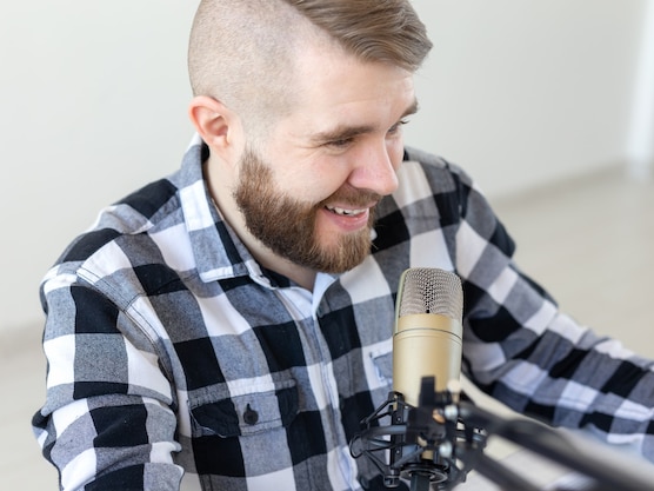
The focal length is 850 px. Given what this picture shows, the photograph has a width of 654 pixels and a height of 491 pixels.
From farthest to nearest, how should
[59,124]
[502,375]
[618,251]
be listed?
[618,251] → [59,124] → [502,375]

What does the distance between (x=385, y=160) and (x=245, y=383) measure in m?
0.34

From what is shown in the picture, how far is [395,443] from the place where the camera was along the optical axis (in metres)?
0.78

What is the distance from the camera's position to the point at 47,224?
8.56ft

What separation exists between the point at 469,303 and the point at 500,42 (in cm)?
242

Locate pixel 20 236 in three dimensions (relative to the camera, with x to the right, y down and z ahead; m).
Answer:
(-0.93, -0.03, 2.57)

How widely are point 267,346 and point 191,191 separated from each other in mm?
243

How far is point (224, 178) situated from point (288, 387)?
0.31m

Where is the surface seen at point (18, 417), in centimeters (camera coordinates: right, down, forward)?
(-86, 48, 239)

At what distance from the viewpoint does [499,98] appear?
144 inches

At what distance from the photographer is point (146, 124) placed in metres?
2.69

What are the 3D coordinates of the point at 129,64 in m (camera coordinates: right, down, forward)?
(-0.60, -0.55, 2.60)

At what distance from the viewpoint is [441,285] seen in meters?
0.90

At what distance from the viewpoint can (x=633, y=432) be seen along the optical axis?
1.23 metres

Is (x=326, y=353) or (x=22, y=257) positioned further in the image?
(x=22, y=257)

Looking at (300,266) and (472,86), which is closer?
(300,266)

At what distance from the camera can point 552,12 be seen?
12.0 feet

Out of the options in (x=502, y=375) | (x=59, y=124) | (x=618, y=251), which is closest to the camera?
(x=502, y=375)

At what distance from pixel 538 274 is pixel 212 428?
92.4 inches

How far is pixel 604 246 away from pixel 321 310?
2574 millimetres

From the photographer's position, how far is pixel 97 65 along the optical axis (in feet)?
8.32

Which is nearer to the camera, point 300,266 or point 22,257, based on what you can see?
point 300,266

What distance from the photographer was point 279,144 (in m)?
1.09
